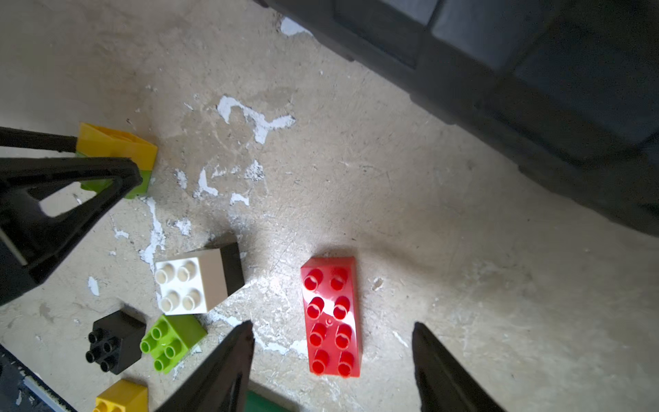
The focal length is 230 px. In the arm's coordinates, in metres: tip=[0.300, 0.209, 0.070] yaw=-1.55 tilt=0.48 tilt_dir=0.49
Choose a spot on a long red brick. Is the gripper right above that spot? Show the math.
Long red brick: pixel (330, 316)
Where the gripper would land: (345, 294)
Offset right in the image ≈ -0.009 m
Offset up in the image ≈ -0.015 m
Image right, in the arm's axes = (cos(yaw), sin(yaw)) = (cos(-1.55), sin(-1.55)) = (0.021, -1.000)
Image up, in the arm's axes = (-sin(yaw), cos(yaw)) = (1.000, 0.021)
Move = offset right × image right + offset up × image up = -0.009 × (0.021, -1.000) + (-0.015) × (1.000, 0.021) = (-0.015, 0.009) m
Goal = tip + move = (0.300, 0.209) + (-0.015, 0.009) = (0.285, 0.218) m
Length of the move = √((-0.015)² + 0.009²) = 0.017 m
Lined up (within 0.02 m)? 0.017 < 0.02, so yes
